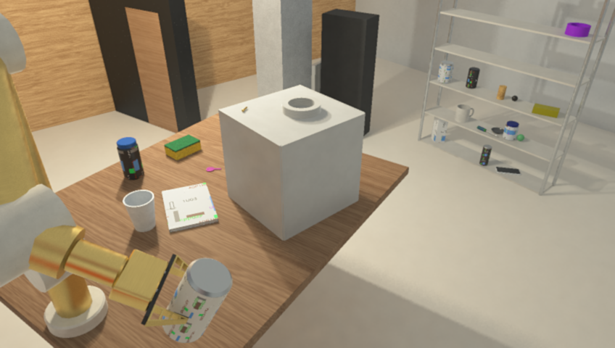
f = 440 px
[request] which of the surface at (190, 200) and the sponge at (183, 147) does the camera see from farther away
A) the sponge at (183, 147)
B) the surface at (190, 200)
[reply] A)
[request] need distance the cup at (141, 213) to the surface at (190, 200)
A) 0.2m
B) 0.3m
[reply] A)
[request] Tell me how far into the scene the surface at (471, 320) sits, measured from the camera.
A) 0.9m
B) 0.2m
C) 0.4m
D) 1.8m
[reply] D)
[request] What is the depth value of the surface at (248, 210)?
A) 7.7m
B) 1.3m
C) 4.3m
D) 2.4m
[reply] B)
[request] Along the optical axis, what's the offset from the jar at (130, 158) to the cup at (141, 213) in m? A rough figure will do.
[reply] -0.2m
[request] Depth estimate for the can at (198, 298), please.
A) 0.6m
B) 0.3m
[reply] A)
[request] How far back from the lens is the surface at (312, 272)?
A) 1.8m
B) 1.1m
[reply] B)
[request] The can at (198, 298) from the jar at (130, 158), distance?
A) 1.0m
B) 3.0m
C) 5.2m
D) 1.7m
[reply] A)
